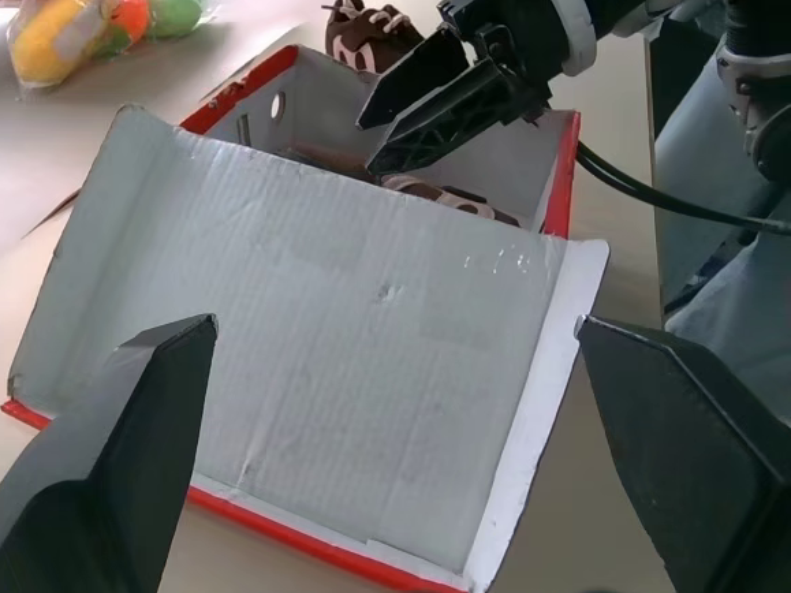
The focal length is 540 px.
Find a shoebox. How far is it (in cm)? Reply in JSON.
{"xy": [398, 347], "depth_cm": 22.0}
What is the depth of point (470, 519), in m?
0.203
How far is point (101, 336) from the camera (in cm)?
23.5
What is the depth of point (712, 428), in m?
0.067
